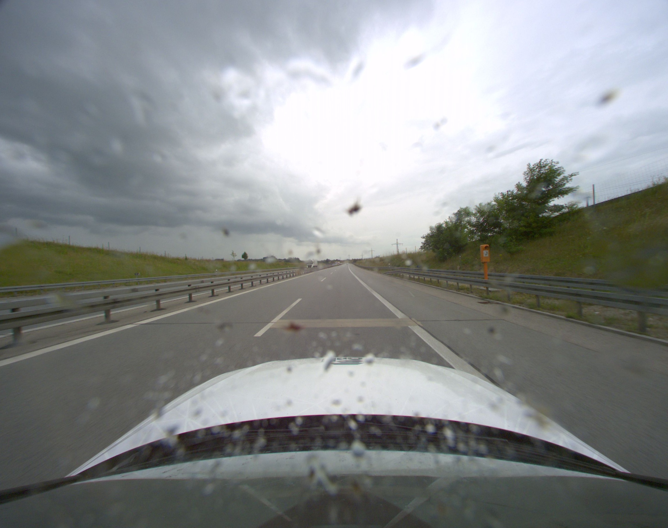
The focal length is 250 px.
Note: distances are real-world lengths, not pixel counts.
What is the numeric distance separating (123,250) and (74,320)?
34.1m

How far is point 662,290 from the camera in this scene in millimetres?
6108

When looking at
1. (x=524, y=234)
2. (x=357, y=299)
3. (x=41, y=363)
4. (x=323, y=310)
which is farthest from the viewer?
(x=524, y=234)

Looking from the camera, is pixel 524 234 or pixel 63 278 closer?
pixel 524 234

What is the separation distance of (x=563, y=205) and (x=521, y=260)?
17.8ft

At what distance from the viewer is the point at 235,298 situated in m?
11.7

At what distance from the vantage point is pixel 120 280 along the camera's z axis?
23.2m

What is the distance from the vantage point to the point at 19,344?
5.20m

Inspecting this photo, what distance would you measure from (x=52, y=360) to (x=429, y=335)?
6.71m

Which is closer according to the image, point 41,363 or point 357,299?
point 41,363

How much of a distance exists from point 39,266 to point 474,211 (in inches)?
1520

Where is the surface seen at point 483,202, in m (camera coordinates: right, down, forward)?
(12.59, -5.13, 21.77)

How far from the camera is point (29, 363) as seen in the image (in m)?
4.01

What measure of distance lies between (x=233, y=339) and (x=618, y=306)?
8286 mm

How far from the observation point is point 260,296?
1225 cm

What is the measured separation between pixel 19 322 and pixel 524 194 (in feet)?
73.4

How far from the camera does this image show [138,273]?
26.4 metres

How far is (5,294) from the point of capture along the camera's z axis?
638 inches

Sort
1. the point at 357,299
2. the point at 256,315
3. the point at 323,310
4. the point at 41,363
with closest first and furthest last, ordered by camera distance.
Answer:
the point at 41,363, the point at 256,315, the point at 323,310, the point at 357,299

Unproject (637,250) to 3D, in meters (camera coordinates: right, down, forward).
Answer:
(11.07, -0.43, 9.25)

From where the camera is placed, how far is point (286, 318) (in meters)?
7.15

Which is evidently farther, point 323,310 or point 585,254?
point 585,254

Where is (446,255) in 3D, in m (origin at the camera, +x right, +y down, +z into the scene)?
(11.13, -0.68, 25.77)
